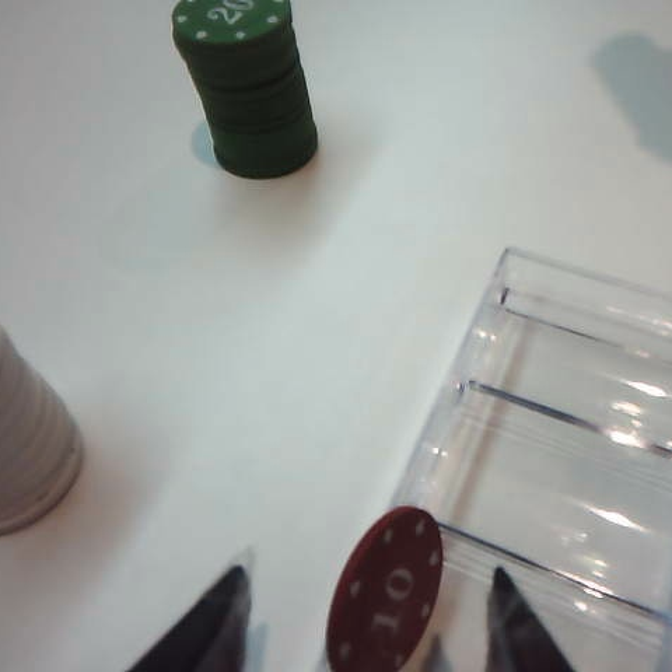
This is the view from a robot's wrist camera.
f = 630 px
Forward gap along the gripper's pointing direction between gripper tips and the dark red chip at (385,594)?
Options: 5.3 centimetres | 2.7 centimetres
2.7 centimetres
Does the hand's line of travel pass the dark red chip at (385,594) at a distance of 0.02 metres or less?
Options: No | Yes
No
